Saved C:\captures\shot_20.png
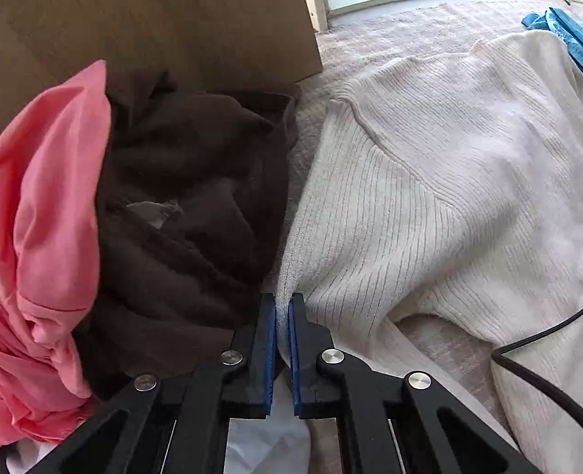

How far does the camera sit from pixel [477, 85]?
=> About 0.167 m from the camera.
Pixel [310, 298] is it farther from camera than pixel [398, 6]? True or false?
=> false
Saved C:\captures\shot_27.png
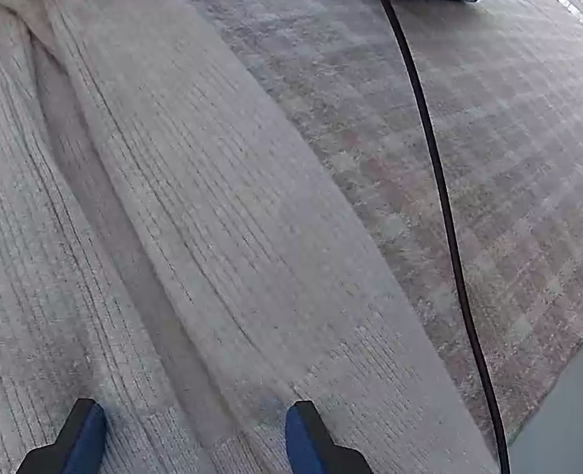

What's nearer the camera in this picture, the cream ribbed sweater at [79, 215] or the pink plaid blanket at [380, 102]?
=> Closer: the cream ribbed sweater
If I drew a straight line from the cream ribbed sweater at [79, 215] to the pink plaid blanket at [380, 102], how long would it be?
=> Straight line: 0.175 m.
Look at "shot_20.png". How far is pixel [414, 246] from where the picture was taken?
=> I'd estimate 0.117 m.
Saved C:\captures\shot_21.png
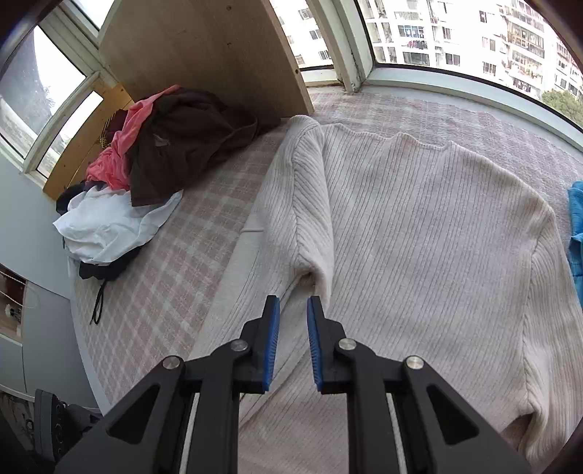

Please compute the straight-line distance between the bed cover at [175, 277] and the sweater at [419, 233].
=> The distance is about 0.279 m.
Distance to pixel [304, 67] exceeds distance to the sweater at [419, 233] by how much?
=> Around 0.165 m, I think.
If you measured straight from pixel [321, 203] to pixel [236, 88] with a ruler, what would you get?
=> Around 0.250 m, point to point.
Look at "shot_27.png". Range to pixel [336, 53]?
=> Close to 0.251 m.
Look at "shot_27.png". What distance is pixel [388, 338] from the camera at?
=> The camera is 0.148 m from pixel [388, 338].
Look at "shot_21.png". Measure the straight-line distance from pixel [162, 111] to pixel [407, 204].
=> Straight line: 0.330 m.
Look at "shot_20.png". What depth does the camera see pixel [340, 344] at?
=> It's 0.115 m away.
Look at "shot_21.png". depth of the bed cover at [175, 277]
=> The depth is 0.263 m.
